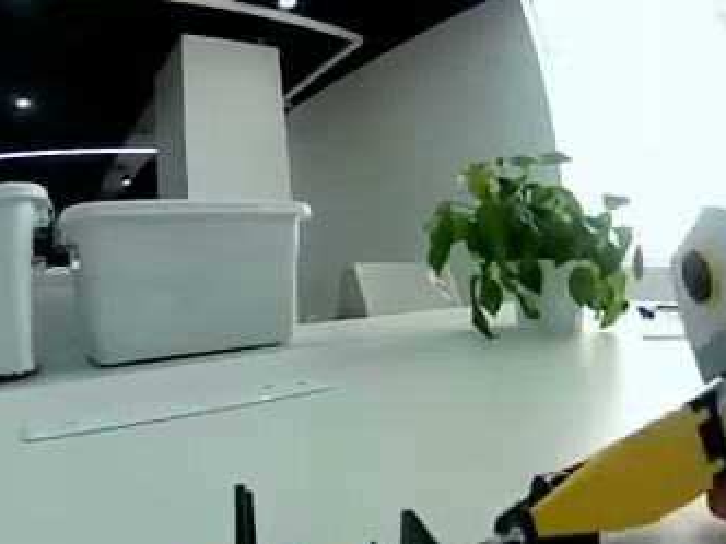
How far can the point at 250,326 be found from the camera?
0.740 meters

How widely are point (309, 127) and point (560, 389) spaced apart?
423.5cm

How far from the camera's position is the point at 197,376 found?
20.79 inches

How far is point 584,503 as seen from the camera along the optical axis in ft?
0.337

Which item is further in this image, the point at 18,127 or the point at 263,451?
the point at 18,127

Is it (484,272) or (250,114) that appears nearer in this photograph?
(484,272)

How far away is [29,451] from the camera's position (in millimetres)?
250

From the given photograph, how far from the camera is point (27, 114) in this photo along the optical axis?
3.344 meters

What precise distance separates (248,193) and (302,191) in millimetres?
1535

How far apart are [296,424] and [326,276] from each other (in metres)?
3.805

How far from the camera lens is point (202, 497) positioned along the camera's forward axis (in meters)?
0.206

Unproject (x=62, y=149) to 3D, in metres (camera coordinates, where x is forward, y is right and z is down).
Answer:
(4.171, -3.163, -1.478)

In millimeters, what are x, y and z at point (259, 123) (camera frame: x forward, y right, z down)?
(3048, -673, -1045)

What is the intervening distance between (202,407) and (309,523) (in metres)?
0.232

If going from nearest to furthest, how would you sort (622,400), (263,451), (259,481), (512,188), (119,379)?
1. (259,481)
2. (263,451)
3. (622,400)
4. (119,379)
5. (512,188)

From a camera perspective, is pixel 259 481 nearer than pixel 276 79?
Yes

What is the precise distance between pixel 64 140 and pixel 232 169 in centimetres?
266.6

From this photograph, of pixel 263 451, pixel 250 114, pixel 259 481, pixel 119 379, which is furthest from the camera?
pixel 250 114

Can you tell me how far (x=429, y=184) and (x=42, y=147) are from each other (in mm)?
3971

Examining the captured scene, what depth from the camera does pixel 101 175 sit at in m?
4.910

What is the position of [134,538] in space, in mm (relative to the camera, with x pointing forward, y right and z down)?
(158, -95, 115)

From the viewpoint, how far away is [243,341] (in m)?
0.735

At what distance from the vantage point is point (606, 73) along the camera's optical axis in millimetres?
2055
